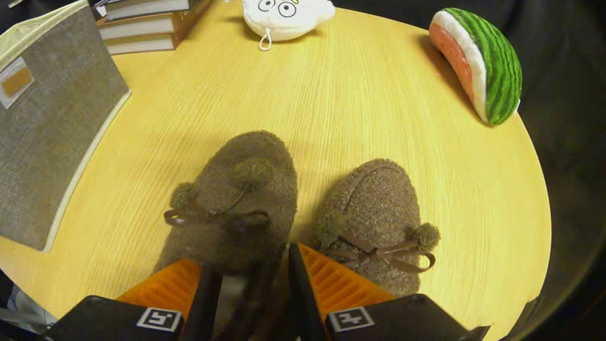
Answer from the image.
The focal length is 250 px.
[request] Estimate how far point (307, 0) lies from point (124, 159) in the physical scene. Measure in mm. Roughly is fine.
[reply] 386
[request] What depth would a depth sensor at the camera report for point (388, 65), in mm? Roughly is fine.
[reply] 380
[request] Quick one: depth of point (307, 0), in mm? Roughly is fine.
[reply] 326
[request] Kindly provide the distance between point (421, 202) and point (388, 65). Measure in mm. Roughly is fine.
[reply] 273
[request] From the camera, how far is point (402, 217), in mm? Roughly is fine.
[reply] 165
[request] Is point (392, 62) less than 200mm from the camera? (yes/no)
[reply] no
